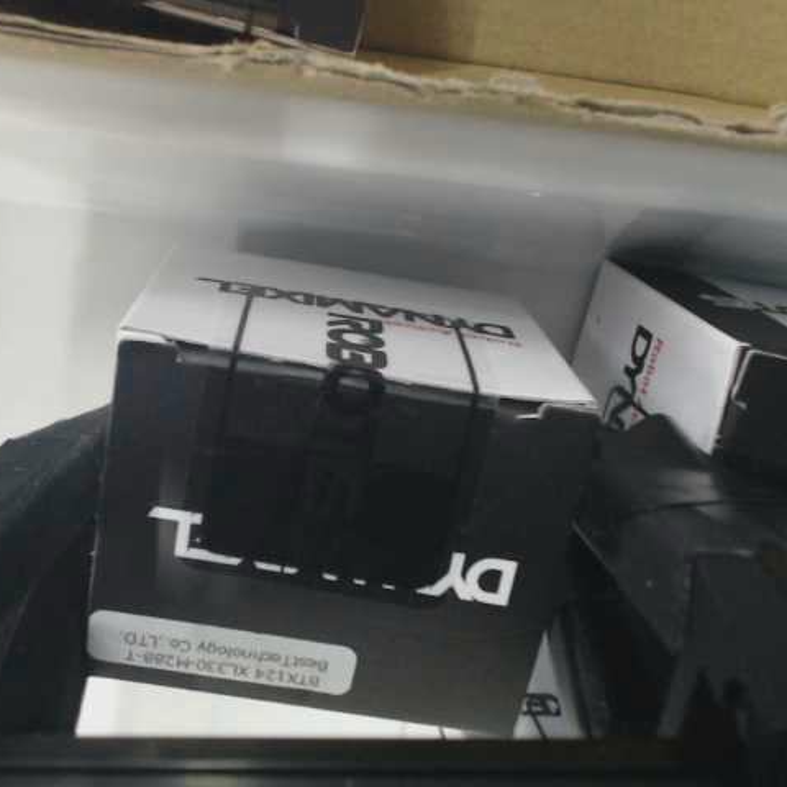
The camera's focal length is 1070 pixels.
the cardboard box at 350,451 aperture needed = 44 mm.
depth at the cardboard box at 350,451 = 99 mm.
